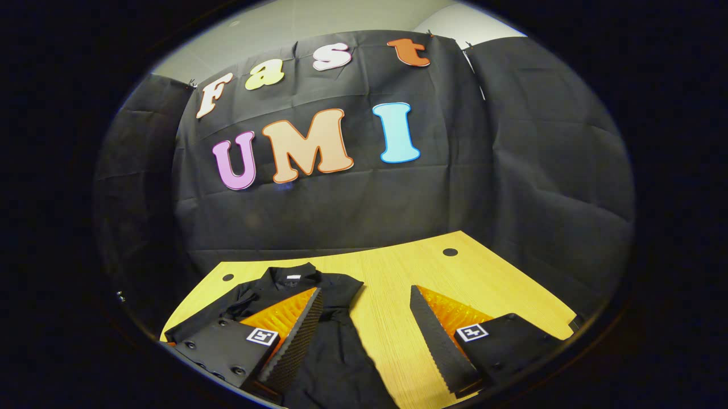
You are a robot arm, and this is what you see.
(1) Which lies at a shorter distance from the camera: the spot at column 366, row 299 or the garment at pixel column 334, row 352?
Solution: garment at pixel column 334, row 352
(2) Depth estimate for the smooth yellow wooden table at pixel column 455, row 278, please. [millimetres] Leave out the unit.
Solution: 431
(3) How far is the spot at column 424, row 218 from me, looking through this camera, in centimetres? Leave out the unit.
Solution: 77.1
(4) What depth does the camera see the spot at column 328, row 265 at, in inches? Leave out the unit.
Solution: 23.7
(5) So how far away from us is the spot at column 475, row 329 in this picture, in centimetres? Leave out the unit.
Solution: 6.3
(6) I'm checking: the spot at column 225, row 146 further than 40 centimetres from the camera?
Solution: yes
